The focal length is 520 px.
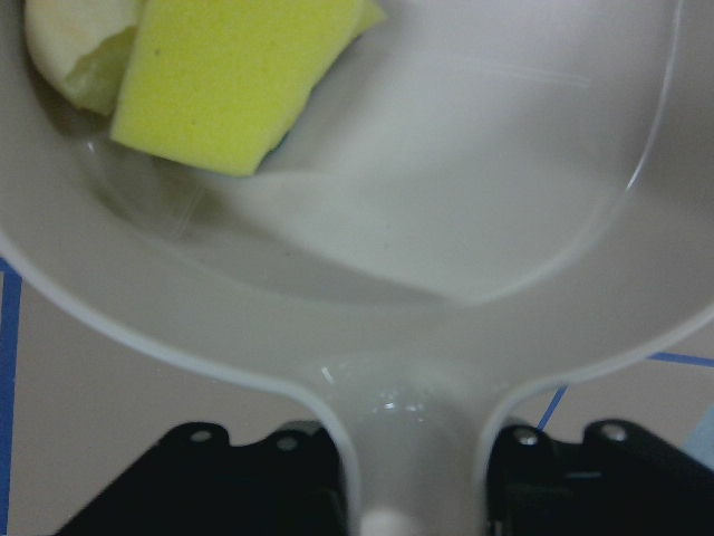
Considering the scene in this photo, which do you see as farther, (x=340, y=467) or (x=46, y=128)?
(x=46, y=128)

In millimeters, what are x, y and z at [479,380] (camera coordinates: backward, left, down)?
(-135, -29, 29)

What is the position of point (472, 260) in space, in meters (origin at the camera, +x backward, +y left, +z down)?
(-0.182, -0.037, -0.002)

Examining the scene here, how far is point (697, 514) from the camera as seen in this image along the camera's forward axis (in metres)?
0.085

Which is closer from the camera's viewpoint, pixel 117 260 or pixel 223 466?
pixel 223 466

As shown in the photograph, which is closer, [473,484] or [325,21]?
[473,484]

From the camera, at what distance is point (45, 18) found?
0.477ft

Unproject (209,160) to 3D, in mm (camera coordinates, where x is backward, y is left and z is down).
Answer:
(-162, 49, -33)

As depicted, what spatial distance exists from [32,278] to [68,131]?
6.4cm

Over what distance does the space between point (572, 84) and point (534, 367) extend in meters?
0.109

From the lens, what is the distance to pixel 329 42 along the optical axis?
0.154 m

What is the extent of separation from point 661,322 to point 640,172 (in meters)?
0.068

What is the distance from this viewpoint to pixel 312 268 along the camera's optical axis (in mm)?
177

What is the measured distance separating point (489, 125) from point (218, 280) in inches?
4.34

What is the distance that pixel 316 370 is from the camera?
0.136 meters

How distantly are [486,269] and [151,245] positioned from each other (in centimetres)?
11.1

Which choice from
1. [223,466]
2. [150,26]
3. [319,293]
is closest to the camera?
[223,466]

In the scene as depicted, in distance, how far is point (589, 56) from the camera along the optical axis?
18.6 cm

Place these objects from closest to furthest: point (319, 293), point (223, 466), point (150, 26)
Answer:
point (223, 466)
point (150, 26)
point (319, 293)

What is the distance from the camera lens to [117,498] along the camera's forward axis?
8.7 cm

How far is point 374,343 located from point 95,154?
0.352ft

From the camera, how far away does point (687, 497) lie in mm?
89

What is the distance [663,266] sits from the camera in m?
0.160
